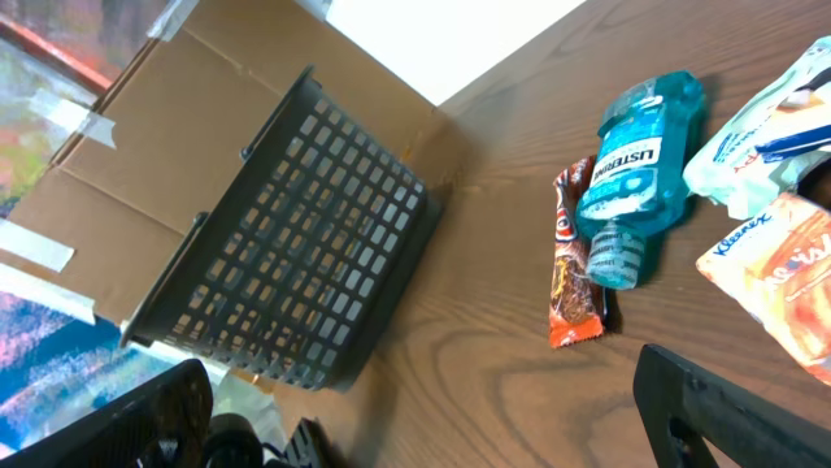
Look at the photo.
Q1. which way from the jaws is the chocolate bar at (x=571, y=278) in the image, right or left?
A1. right

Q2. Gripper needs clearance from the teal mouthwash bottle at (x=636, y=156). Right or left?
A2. left

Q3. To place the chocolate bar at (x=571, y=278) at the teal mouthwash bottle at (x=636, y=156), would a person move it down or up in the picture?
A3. up

